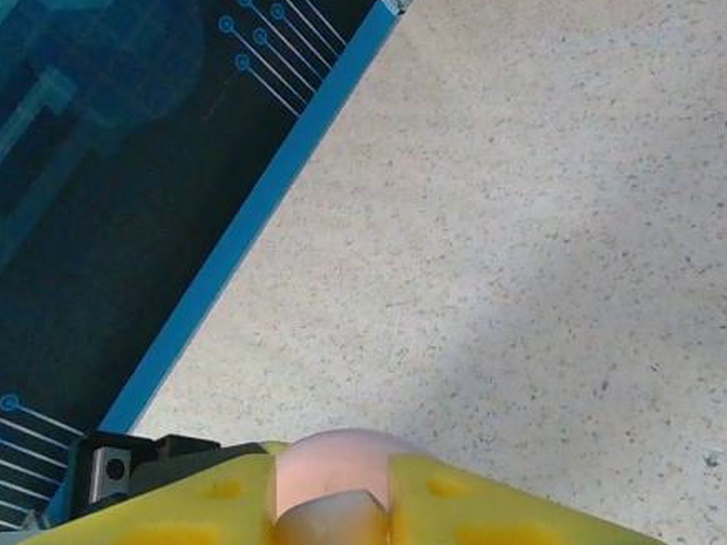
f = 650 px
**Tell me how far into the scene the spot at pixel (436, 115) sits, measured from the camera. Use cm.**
Approximately 59.2 centimeters.

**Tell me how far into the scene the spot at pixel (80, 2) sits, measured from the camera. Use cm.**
Approximately 58.9 centimeters.

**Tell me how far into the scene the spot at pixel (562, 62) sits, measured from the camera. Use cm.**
Approximately 52.7 centimeters.

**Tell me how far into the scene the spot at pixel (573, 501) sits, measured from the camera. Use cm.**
Approximately 34.7 centimeters.

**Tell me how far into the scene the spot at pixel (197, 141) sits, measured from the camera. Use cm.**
Approximately 69.4 centimeters.

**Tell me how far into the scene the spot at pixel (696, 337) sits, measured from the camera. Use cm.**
Approximately 35.3 centimeters.

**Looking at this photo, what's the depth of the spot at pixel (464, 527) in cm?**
Roughly 7.1 centimeters from the viewpoint.

